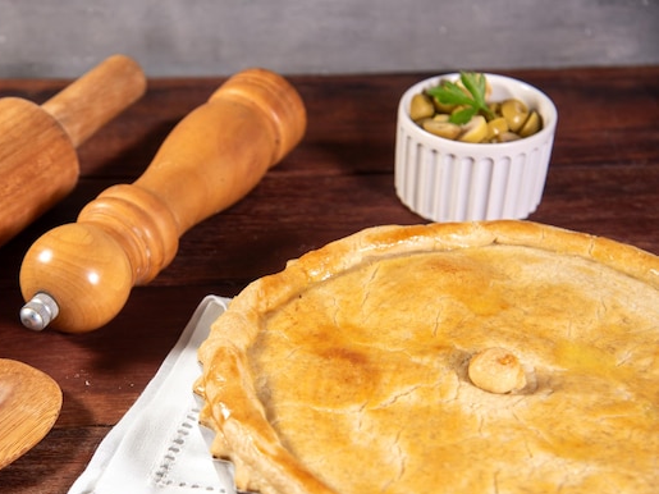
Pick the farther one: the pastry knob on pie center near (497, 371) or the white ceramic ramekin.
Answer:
the white ceramic ramekin
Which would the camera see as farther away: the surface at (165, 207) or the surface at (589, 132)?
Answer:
the surface at (589, 132)
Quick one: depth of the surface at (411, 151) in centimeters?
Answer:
81.9cm
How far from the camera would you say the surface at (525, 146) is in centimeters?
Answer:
79.4cm
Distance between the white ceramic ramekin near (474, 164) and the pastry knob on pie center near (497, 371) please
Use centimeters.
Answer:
21.0cm
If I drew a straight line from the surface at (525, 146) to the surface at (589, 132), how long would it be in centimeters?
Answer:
13.1cm
